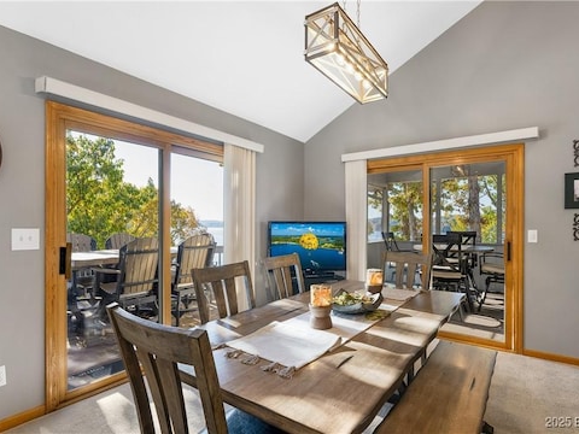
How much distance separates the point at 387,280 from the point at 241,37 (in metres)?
2.60

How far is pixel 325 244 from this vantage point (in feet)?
12.9

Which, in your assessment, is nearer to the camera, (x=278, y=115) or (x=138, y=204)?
(x=138, y=204)

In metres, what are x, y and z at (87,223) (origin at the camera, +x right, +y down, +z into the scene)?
(-1.55, 0.05, 2.56)

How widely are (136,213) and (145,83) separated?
1.11m

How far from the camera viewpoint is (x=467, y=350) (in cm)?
203

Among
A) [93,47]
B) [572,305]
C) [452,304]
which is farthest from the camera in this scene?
[572,305]

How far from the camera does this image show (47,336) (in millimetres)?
2258

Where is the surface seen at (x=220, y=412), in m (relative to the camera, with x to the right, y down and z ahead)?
(-0.18, 0.52, 0.87)

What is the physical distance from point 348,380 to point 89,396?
2.31 m

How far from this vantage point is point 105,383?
102 inches

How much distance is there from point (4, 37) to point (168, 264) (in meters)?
1.94

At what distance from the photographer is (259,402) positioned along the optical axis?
99 cm

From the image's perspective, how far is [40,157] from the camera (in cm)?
224

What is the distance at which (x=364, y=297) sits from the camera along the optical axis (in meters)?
1.90

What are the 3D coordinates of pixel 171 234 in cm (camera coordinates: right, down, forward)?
(-110, 16, 310)

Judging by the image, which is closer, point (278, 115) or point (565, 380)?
point (565, 380)

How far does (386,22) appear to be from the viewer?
10.5 feet

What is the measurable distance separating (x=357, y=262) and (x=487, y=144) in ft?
6.44

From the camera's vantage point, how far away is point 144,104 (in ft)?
9.09

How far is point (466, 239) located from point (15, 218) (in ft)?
13.1

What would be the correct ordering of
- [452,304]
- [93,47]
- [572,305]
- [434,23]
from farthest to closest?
[434,23], [572,305], [93,47], [452,304]

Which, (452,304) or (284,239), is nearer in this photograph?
(452,304)
